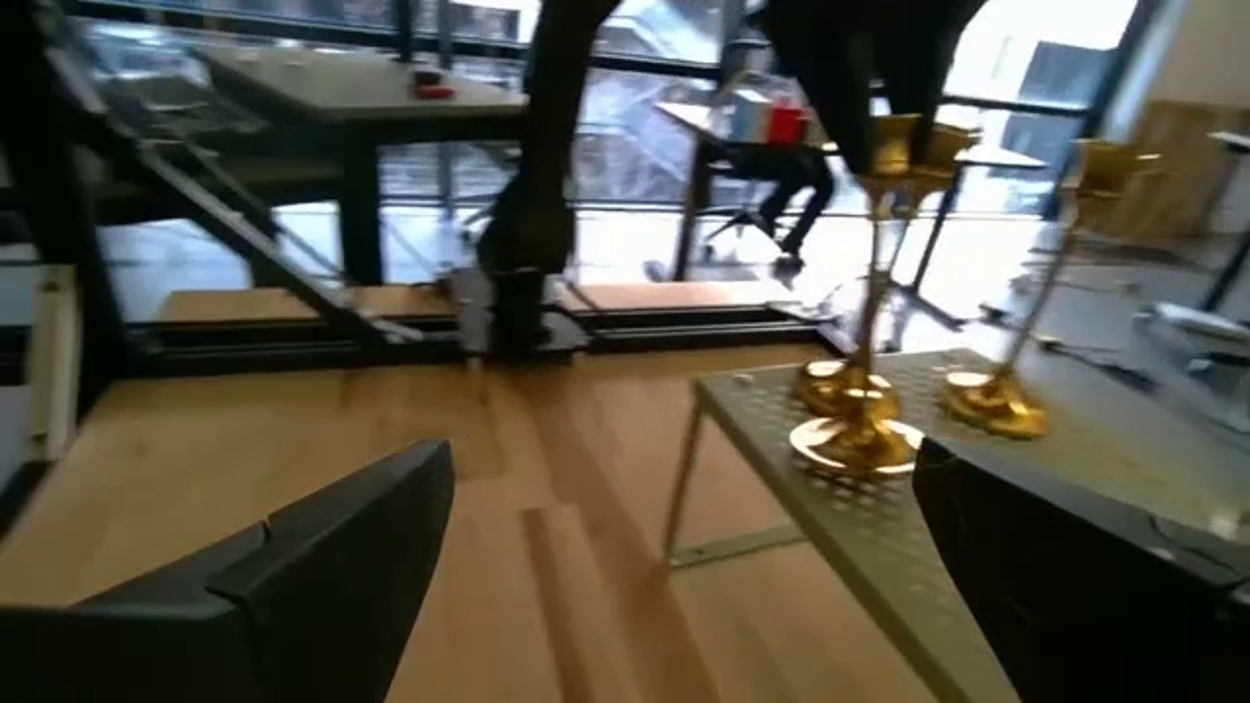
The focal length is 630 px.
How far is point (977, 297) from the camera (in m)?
3.376
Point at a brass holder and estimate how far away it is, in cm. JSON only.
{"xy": [987, 399], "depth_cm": 38.2}
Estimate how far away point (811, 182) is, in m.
2.976
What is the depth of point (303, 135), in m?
1.012
